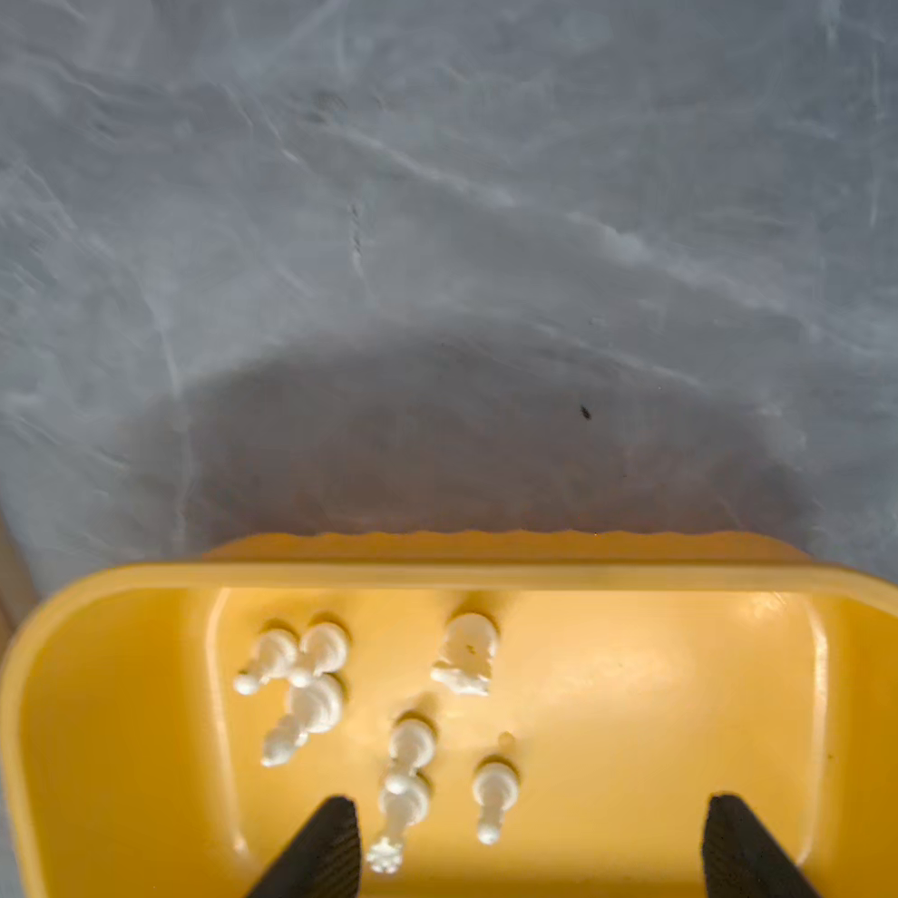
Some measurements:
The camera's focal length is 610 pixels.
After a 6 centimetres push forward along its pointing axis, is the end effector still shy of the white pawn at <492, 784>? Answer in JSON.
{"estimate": true}
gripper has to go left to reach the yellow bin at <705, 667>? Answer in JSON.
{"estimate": false}
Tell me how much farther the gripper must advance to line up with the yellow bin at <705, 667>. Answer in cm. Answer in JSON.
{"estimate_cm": 9.2}
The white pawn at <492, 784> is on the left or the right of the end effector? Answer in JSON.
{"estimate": "left"}
